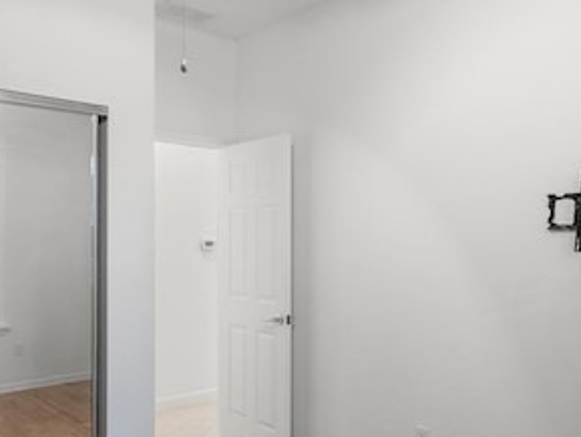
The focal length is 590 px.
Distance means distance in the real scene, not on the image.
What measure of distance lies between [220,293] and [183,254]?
3.43 feet

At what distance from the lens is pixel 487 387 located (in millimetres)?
2754

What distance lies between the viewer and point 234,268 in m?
4.27

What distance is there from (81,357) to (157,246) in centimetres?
222

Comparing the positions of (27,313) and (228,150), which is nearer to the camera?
(27,313)

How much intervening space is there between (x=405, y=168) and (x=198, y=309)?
112 inches

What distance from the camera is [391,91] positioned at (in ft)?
10.9

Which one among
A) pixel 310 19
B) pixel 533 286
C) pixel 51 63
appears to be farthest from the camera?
pixel 310 19

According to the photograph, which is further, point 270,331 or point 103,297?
point 270,331

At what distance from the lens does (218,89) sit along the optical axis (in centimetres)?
448

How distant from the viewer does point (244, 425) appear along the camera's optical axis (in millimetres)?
4112

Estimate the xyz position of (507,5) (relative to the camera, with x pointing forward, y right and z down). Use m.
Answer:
(2.74, 1.04, -1.01)

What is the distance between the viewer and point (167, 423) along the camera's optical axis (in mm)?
4787

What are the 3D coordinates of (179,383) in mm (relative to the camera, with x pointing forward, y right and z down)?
(5284, -940, 1446)

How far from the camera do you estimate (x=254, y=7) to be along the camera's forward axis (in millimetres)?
3904

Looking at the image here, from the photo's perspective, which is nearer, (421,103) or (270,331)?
(421,103)

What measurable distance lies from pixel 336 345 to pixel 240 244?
1056mm

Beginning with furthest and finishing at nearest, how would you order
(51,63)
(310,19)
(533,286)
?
(310,19) > (51,63) > (533,286)

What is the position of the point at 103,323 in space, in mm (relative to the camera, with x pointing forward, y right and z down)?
(3135, -933, 536)

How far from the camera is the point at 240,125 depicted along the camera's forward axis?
4.51 metres

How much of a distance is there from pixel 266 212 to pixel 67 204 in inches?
51.9

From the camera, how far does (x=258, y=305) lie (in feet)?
13.2

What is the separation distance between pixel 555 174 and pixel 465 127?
0.56 metres
